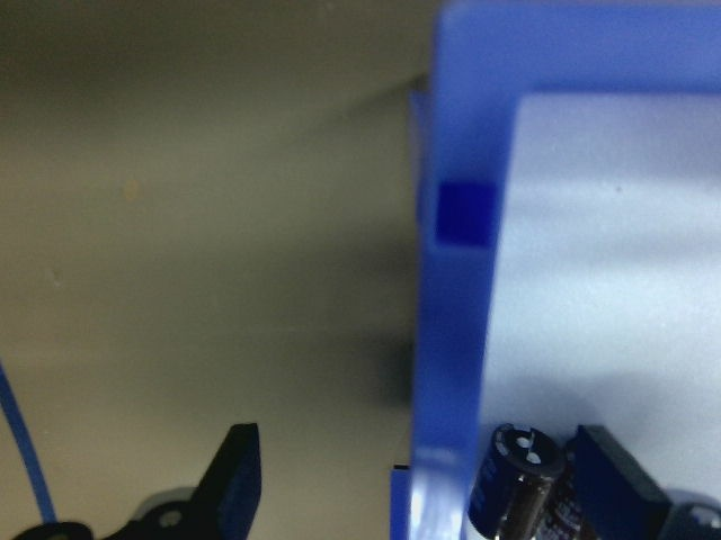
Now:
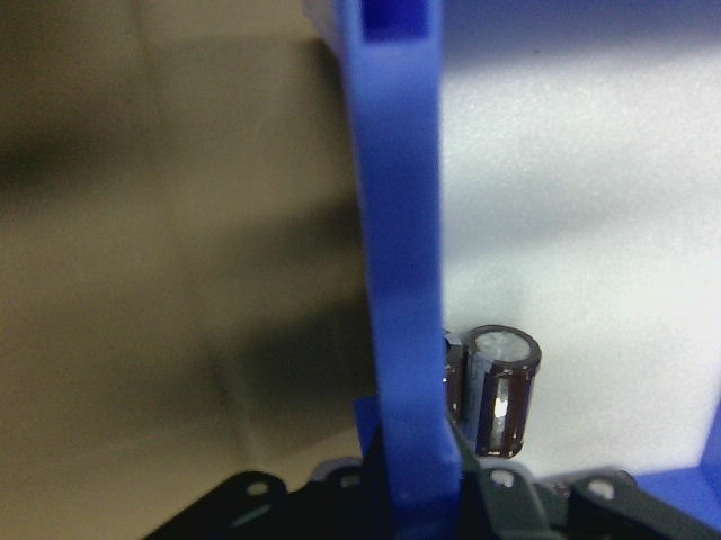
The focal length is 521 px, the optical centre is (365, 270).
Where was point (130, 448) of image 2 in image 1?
[345, 335]
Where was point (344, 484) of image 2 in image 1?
on the gripper
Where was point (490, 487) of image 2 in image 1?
on the gripper
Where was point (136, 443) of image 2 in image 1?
[354, 332]
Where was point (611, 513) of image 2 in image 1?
on the gripper
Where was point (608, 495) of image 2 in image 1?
on the gripper
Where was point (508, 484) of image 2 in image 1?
on the gripper
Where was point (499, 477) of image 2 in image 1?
on the gripper
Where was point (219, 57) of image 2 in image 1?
out of view
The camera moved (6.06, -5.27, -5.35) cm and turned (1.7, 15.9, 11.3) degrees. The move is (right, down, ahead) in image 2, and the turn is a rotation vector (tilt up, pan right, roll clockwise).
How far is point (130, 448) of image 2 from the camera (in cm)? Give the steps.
Match in image 1: (345, 335)
Lens distortion: small
With the camera's turn undone = (345, 335) rotated by (-1.7, -15.9, -11.3) degrees = (211, 372)
Shift in x = 211 - 130 = 81 px
Pixels from centre = 211 - 365 = -154 px
Depth = (focal length * move right - pixels from centre * move ahead) / shift = (521 * 6.06 - (-154) * (-5.35)) / 81 = (3157.26 - 823.9) / 81 = 2333.36 / 81 = 28.8 cm
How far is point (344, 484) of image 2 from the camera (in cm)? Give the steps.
Match in image 1: it moves with the camera, so can't triangulate
Depth by eye ~ 11.2 cm
